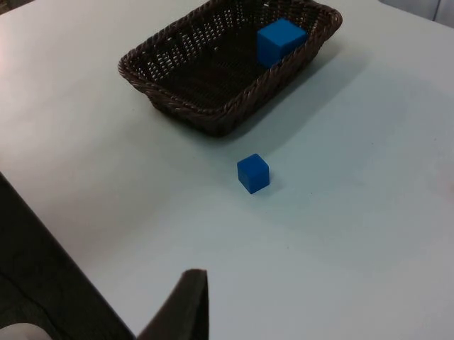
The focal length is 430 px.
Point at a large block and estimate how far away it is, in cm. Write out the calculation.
Location: (280, 40)
Edge pixels: (257, 54), (296, 25)
Span in pixels = √((296 - 257)² + (54 - 25)²) = 49 px
True span ≈ 6.7 cm
Distance = focal length · true span / span in pixels = 430 · 6.7 / 49 = 58.8 cm
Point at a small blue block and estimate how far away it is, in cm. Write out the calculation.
Location: (253, 173)
Edge pixels: (246, 157), (261, 188)
Span in pixels = √((261 - 246)² + (188 - 157)²) = 34 px
True span ≈ 4.1 cm
Distance = focal length · true span / span in pixels = 430 · 4.1 / 34 = 51.9 cm
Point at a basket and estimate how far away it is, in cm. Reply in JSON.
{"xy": [212, 116], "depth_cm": 50.2}
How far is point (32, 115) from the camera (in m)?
0.624
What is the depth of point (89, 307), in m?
1.230
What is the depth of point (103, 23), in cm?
78.2
